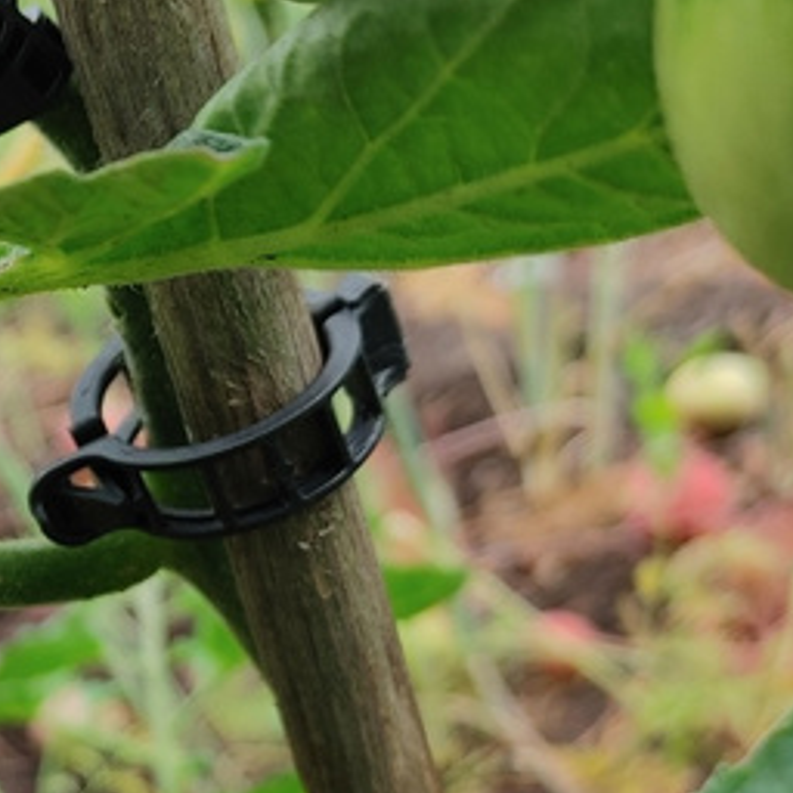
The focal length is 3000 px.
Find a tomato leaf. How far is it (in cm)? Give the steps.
Position in the image: (401, 116)
Edges: (17, 264), (648, 23)
Size in pixels = √((648 − 17)² + (264 − 23)²) = 675 px
Real size ≈ 5.8 cm
Depth = focal length × real size / size in pixels = 3000 × 5.8 / 675 = 25.8 cm
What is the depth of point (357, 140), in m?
0.259
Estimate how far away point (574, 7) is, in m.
0.243
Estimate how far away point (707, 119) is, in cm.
21.4
